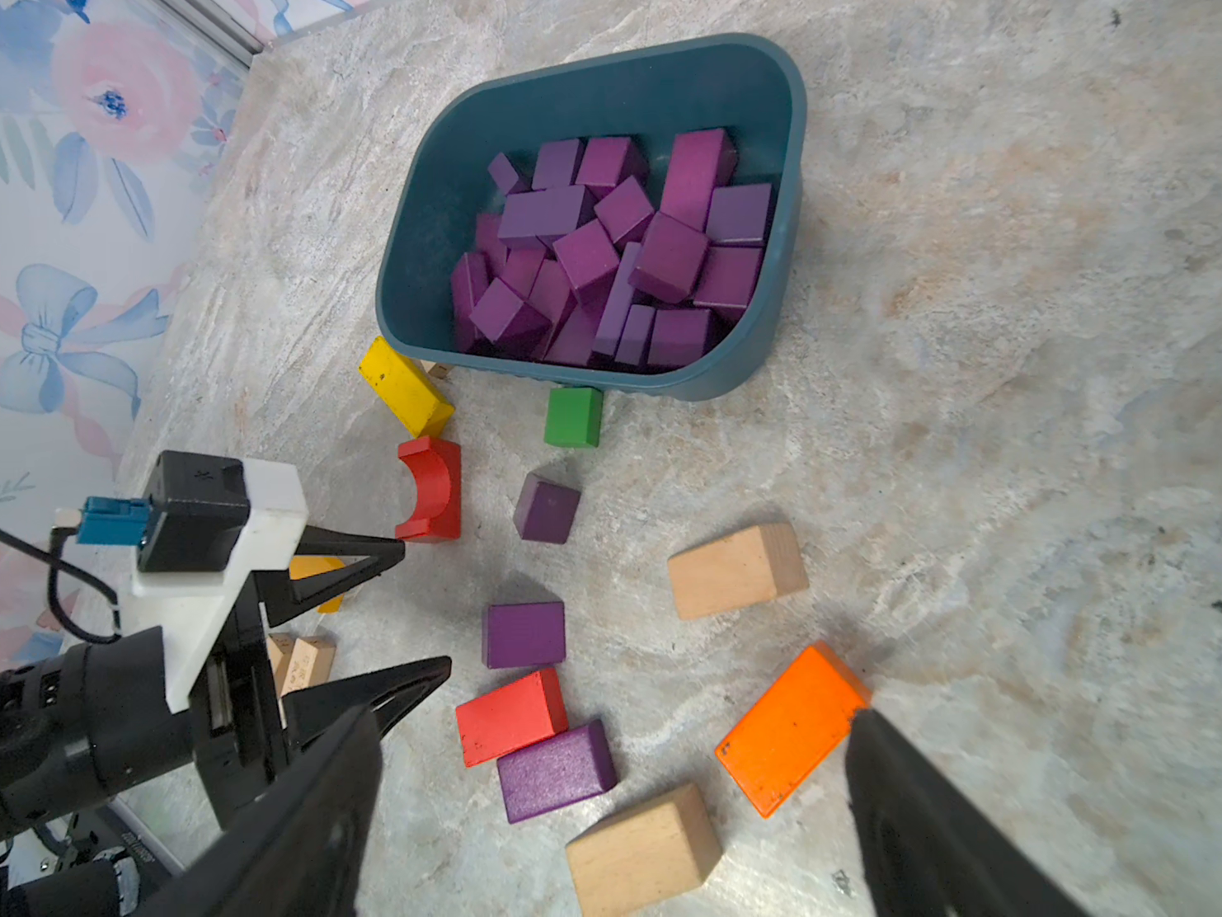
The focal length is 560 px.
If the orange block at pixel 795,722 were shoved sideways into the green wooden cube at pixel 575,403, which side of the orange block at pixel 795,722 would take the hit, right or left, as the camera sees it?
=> left
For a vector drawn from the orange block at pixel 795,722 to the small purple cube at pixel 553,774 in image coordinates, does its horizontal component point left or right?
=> left
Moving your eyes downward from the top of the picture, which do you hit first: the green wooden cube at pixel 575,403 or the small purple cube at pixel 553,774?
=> the green wooden cube
